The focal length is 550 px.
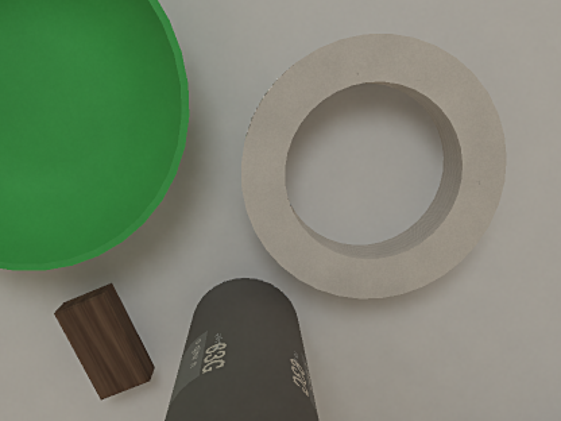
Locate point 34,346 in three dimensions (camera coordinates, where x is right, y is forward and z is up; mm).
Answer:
(-125, 269, -69)

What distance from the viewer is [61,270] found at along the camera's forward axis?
26.2cm

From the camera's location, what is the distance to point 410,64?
22.8cm

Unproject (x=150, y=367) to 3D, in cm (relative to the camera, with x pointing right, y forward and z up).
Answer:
(-6.5, 26.7, -7.8)

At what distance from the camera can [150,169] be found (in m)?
0.23

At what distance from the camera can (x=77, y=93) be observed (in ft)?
0.79

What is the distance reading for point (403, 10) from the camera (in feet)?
0.81

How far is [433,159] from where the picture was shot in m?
0.26

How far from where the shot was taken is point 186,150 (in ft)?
0.83

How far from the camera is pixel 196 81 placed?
24.8 centimetres
